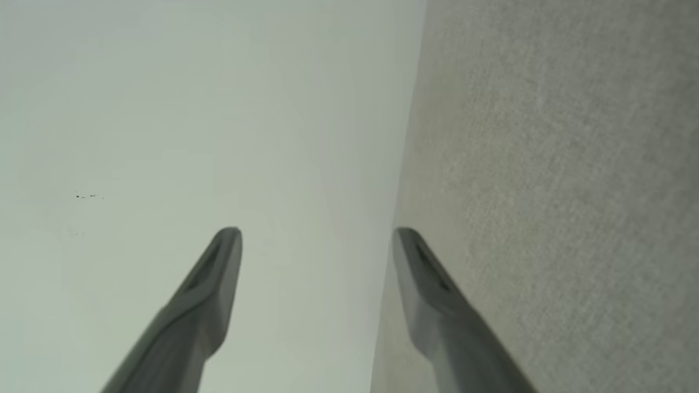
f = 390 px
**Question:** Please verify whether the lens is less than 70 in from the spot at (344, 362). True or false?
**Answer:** true

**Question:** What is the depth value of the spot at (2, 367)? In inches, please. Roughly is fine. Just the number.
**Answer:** 33

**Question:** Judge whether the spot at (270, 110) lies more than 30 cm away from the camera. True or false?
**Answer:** true

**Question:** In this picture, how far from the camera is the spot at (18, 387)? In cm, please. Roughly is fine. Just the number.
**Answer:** 88

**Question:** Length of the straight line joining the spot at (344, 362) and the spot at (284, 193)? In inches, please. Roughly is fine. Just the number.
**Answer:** 21

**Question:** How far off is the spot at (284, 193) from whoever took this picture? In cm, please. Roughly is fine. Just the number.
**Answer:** 70

